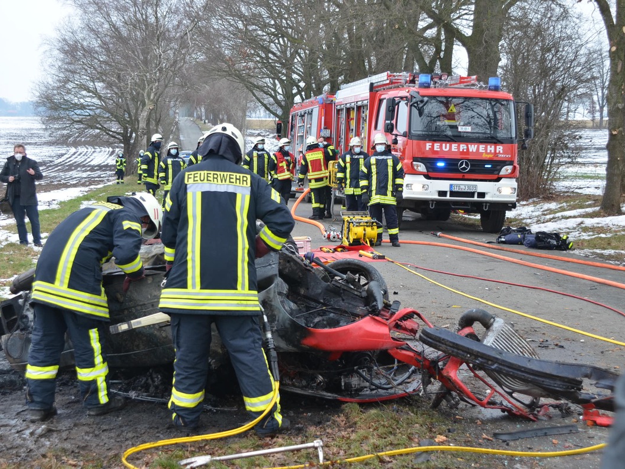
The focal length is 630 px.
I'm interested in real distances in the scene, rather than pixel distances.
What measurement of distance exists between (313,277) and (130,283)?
1.34 m

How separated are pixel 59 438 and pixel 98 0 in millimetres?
27137

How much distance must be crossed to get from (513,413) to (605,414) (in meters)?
0.50

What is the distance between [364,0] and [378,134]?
11369mm

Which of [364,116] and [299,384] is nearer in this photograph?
[299,384]

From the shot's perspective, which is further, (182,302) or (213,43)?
(213,43)

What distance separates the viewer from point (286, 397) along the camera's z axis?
4.33 meters

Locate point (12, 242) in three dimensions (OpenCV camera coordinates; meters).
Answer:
(-4.96, 0.14, 10.33)

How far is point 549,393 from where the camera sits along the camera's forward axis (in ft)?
11.3

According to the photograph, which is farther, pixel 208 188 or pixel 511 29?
pixel 511 29

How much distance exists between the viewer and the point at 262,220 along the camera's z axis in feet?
12.5

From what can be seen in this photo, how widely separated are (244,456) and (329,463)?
45cm

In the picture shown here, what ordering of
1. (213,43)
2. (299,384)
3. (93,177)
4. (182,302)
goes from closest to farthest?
1. (182,302)
2. (299,384)
3. (213,43)
4. (93,177)

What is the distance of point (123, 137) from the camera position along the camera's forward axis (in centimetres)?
3397

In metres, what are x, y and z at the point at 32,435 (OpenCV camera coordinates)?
(-1.63, 1.17, 3.65)

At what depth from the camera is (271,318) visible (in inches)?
152

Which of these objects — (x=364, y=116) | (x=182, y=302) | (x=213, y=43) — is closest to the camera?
(x=182, y=302)

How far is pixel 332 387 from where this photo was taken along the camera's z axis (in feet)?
14.0

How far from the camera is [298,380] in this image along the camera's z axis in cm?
417

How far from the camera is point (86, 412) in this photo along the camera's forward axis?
13.4 ft

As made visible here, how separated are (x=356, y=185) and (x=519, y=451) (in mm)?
9637

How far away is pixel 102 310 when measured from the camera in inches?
157

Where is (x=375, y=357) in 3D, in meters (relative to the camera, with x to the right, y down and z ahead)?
(0.44, 0.85, 4.37)
